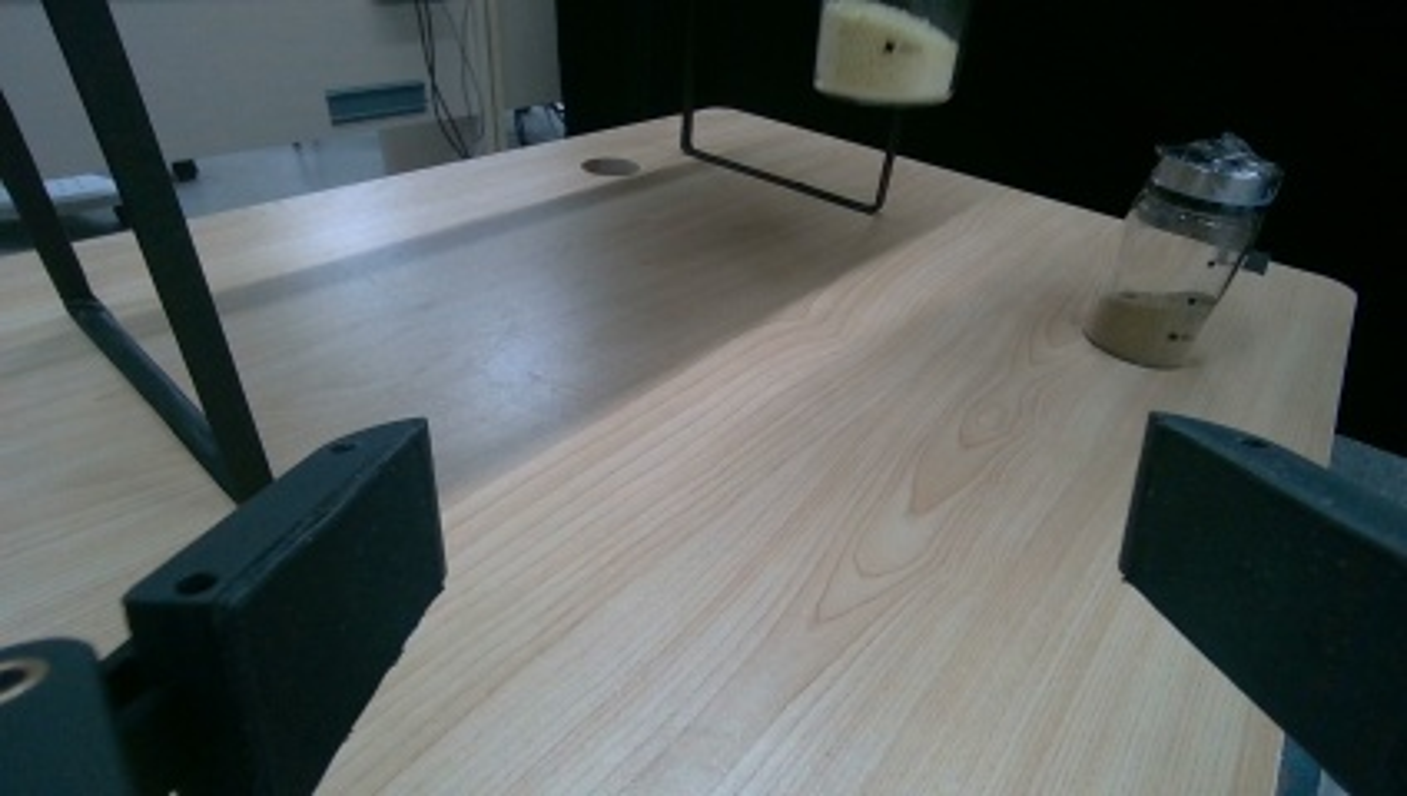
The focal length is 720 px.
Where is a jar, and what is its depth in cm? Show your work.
Pixel: (1186, 250)
Edge pixels: (1140, 363), (1230, 135)
Size in pixels = √((1230 - 1140)² + (363 - 135)²) = 245 px
Physical size ≈ 13.4 cm
Depth = focal length · physical size / size in pixels = 720 · 13.4 / 245 = 39.4 cm
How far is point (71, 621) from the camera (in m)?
0.236
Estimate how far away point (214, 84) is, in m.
1.362
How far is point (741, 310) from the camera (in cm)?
45.9
